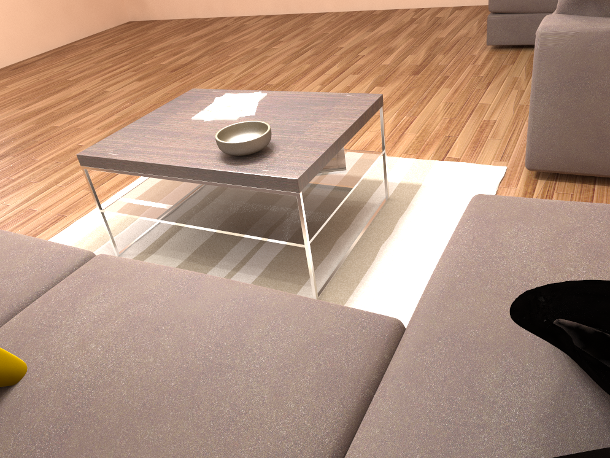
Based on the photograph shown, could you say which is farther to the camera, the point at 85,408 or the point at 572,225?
the point at 572,225

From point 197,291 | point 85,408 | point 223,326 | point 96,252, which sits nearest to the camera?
point 85,408

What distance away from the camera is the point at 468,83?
13.4 ft

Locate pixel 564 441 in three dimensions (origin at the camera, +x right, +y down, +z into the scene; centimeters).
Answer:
(42, 35, 89)

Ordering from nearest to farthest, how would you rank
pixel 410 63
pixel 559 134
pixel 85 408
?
pixel 85 408, pixel 559 134, pixel 410 63

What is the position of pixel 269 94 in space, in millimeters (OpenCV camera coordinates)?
(-180, -672, 2724)

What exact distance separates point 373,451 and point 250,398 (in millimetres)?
265

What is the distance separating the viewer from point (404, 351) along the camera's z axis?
1.15 metres

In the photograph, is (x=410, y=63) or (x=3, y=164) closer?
(x=3, y=164)

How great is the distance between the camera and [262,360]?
1.16 meters

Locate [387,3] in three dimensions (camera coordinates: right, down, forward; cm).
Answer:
(102, -278, 671)

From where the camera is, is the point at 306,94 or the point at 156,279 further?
the point at 306,94

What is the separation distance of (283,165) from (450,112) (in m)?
2.05

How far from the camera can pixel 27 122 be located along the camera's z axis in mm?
4802

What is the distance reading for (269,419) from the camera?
1037mm

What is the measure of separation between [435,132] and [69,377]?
2.78 m

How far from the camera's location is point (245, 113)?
100.0 inches

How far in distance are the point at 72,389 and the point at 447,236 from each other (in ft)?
5.70

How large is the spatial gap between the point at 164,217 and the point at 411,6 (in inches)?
209

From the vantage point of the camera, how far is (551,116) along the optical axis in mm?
2540

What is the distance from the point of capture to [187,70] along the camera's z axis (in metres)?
5.58

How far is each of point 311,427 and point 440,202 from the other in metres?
1.86

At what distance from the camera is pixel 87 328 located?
4.34 ft
